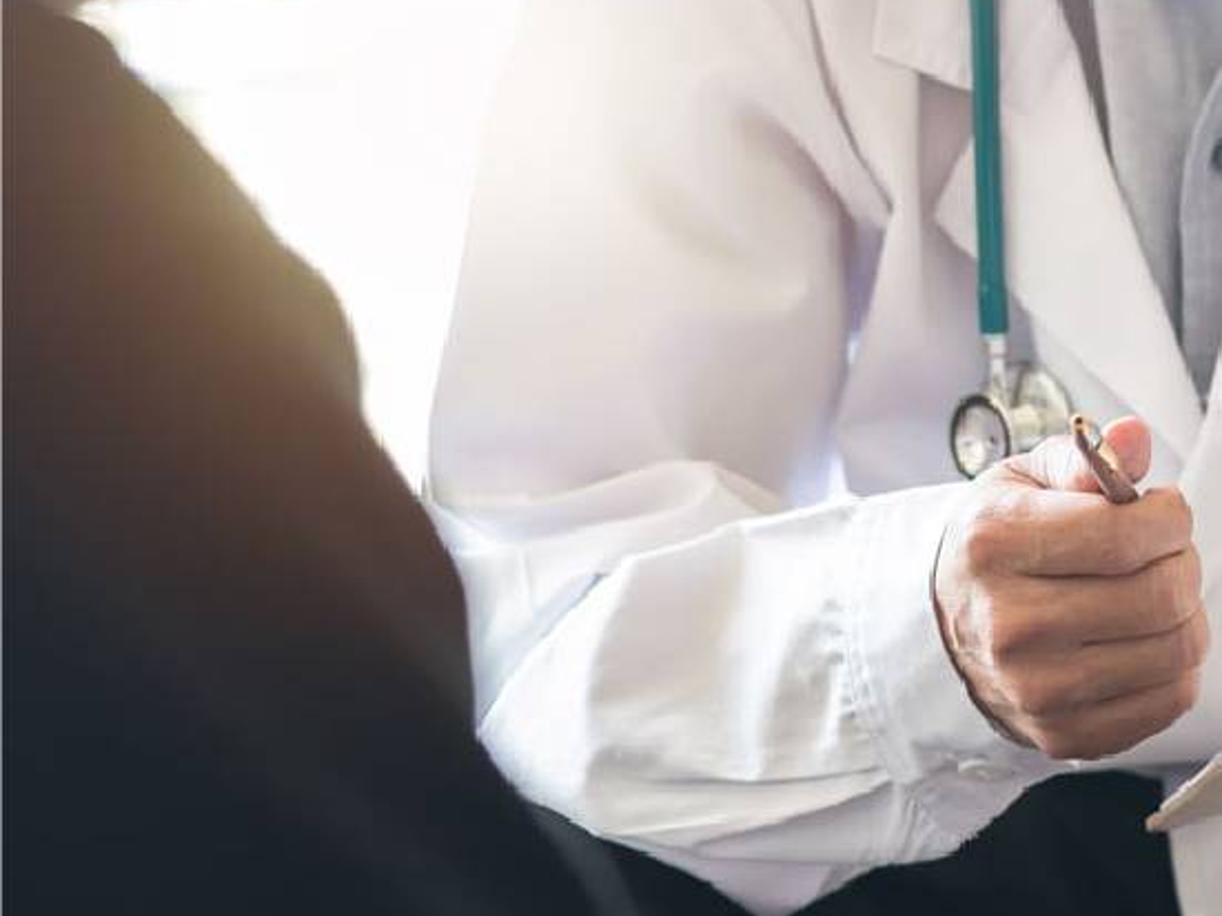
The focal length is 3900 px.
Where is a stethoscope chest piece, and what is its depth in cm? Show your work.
Location: (1007, 418)
Endpoints: (954, 453), (1061, 384)
Size in the image = sqrt((1061 - 954)**2 + (453 - 384)**2) = 127 px
True size ~ 4.4 cm
Depth = focal length * true size / size in the image = 3900 * 4.4 / 127 = 135.1 cm
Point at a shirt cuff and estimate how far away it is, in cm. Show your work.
Location: (921, 666)
Endpoints: (872, 497), (970, 830)
Size in the image = sqrt((970 - 872)**2 + (830 - 497)**2) = 347 px
True size ~ 11.2 cm
Depth = focal length * true size / size in the image = 3900 * 11.2 / 347 = 125.9 cm
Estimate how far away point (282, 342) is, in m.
0.82
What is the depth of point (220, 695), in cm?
78.9
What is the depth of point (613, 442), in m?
1.37
